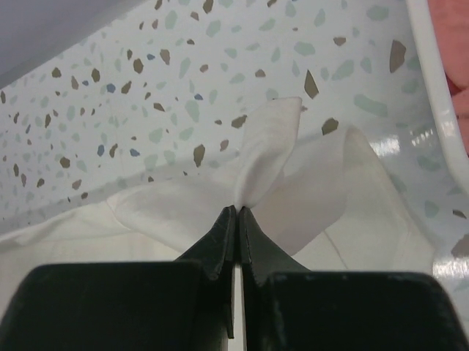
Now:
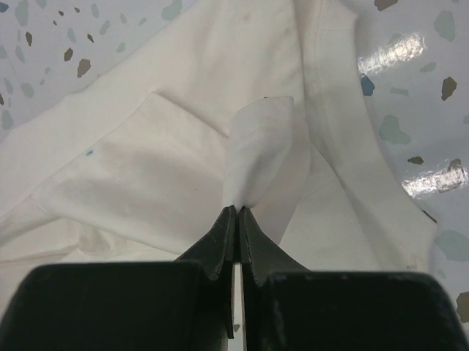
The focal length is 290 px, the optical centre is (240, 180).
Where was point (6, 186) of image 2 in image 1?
hidden
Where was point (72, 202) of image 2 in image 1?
hidden
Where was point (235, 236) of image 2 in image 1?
on the gripper
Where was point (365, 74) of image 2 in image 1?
hidden
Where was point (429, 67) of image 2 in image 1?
out of view
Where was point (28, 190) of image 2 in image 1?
hidden
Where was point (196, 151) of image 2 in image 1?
hidden
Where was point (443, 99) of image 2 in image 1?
out of view
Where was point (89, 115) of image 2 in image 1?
hidden
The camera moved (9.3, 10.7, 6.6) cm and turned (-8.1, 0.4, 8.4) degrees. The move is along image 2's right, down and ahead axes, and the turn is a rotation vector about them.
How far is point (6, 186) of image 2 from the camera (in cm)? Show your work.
Match in image 1: hidden, so can't triangulate
Depth ≈ 33.6 cm
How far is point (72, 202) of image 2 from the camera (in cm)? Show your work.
Match in image 1: hidden, so can't triangulate
Depth ≈ 29.0 cm
